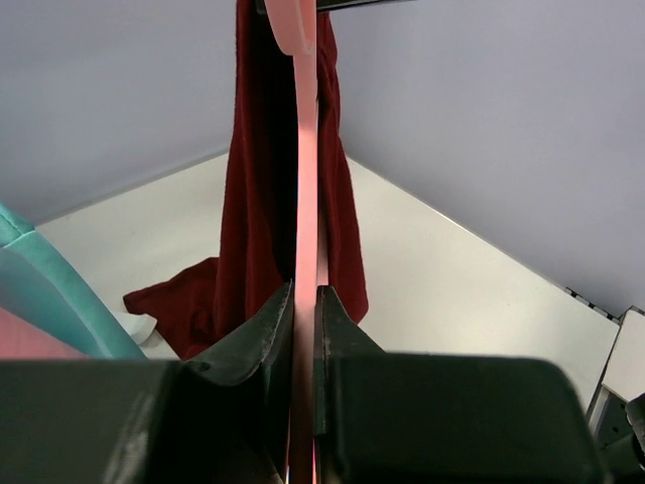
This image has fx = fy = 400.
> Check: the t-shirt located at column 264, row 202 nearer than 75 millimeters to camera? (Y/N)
N
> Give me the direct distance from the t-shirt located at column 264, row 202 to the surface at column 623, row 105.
around 574 millimeters
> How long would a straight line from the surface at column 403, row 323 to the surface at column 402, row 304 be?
around 33 millimeters
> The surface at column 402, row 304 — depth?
around 560 millimeters
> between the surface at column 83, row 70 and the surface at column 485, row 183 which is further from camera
the surface at column 485, row 183
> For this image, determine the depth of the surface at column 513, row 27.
around 560 millimeters
